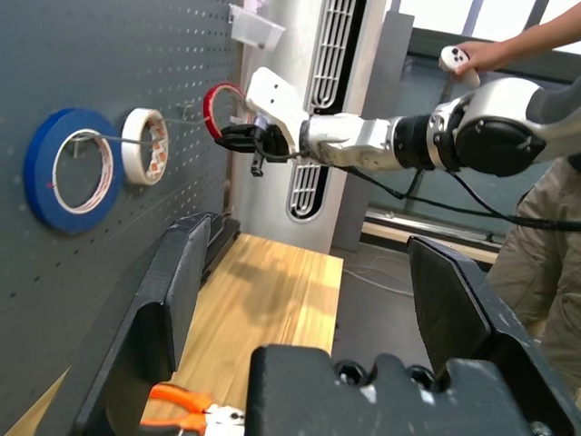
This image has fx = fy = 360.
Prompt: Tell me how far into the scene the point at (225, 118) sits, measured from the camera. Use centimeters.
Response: 69.6cm.

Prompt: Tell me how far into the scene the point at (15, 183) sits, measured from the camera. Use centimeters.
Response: 28.0cm.

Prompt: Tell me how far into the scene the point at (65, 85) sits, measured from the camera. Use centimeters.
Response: 31.3cm.

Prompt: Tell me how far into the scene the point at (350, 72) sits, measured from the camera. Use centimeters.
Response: 86.1cm.

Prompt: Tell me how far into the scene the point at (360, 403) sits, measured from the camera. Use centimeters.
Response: 5.6cm.

